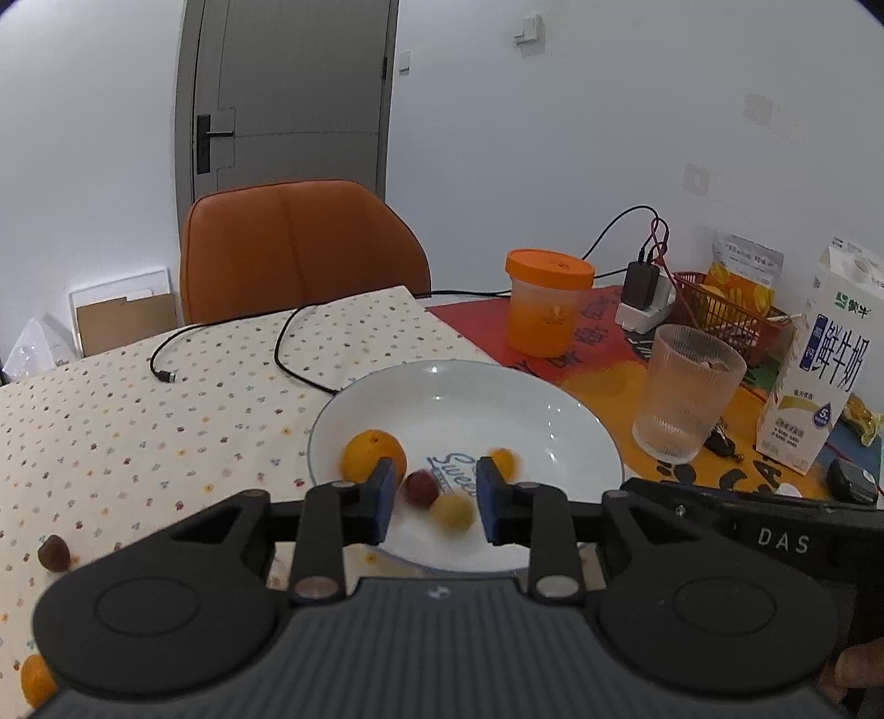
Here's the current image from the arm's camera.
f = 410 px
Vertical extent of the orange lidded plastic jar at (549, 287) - 10.2 centimeters.
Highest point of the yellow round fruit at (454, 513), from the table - 1.8 centimeters.
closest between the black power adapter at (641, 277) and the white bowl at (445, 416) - The white bowl.
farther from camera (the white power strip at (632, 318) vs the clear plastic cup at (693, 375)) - The white power strip.
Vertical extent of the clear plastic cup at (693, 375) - 9.6 centimeters.
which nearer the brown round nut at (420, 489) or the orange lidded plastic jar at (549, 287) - The brown round nut.
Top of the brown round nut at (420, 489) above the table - 2.5 centimeters.
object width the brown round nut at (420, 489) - 2.2 centimeters.
